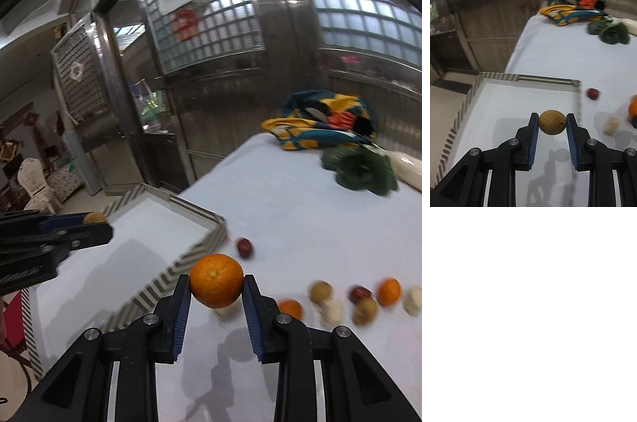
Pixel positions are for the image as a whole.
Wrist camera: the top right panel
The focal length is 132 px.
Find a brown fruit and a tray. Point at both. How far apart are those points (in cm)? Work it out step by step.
Brown fruit: at (552, 122), depth ≈ 10.9 cm
Tray: at (519, 76), depth ≈ 27.5 cm
Gap across the image ≈ 8.6 cm
Depth gap = 27.5 - 10.9 = 16.6 cm
Total distance = √(gap across the image² + depth gap²) = √(8.6² + 16.6²) = 18.7 cm
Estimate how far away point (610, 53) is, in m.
0.367
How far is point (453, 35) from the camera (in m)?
0.962
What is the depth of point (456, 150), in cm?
18.5
